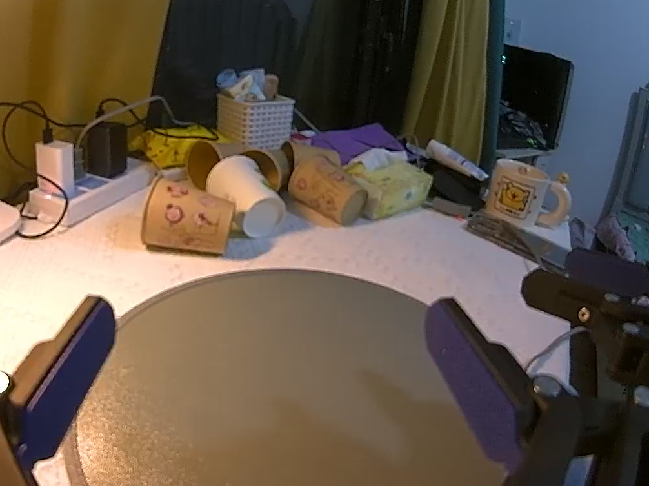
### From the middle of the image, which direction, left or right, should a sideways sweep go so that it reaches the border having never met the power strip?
right

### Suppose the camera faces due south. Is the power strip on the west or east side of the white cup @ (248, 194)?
east

